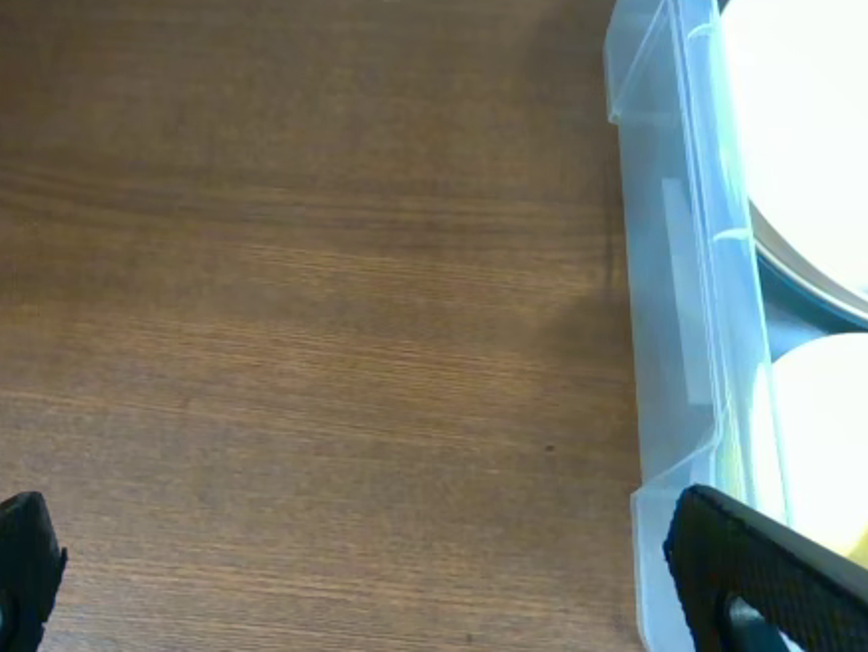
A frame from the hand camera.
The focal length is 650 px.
To center on the container seen at column 700, row 324, the arm must translate right.
The forward offset of the container seen at column 700, row 324 from the gripper's fingertips along the gripper's pointing direction is 11.0 cm.
